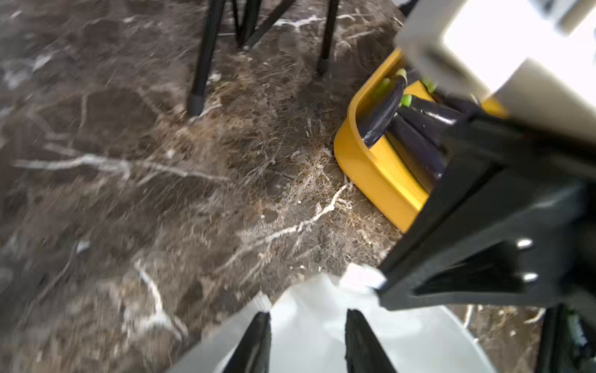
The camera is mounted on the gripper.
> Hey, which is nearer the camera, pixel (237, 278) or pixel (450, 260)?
pixel (450, 260)
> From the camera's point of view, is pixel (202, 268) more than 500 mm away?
No.
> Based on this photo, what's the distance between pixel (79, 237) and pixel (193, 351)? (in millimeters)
129
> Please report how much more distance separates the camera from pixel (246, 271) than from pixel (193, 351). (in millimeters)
35
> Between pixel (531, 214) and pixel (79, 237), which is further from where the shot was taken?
pixel (79, 237)
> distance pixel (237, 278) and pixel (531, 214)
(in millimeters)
222
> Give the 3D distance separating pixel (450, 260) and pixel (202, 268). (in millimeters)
205
